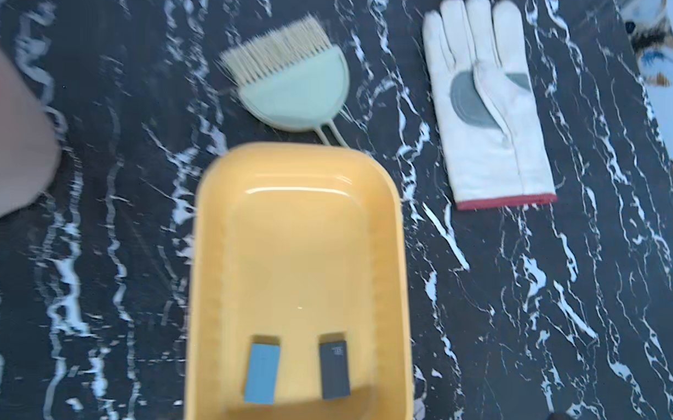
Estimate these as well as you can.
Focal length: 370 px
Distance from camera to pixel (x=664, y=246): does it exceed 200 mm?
yes

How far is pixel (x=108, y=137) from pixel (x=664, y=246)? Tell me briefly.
Around 637 mm.

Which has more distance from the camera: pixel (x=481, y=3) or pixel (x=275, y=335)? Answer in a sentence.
Pixel (x=481, y=3) sits farther back.

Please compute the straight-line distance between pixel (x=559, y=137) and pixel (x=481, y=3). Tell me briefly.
Looks like 185 mm.

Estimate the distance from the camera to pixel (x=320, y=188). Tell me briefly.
364 mm, roughly.

